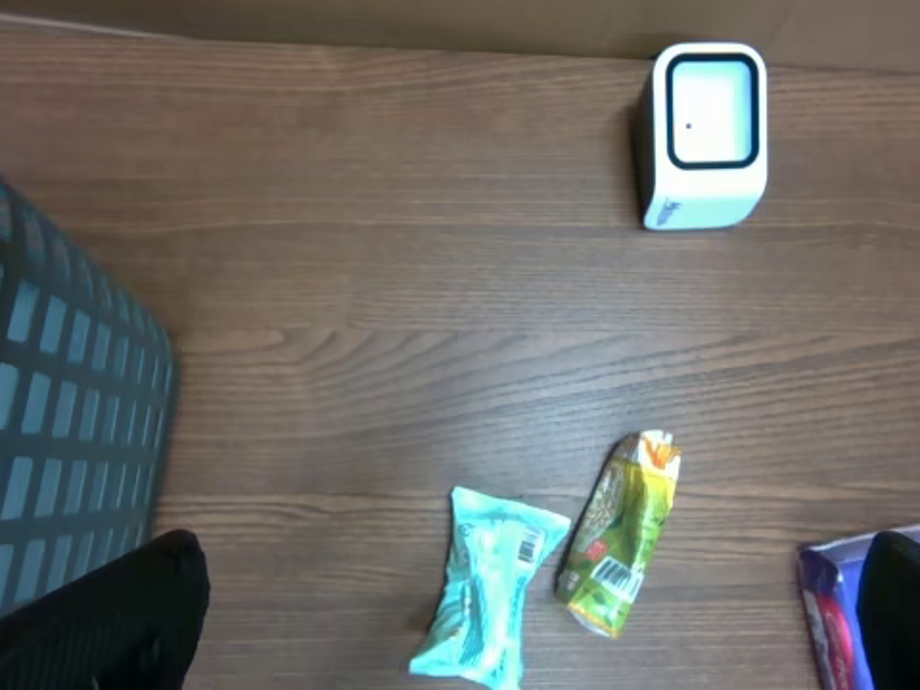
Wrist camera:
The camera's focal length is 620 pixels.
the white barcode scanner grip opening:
10.0 centimetres
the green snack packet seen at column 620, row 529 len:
13.5 centimetres
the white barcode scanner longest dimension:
14.0 centimetres
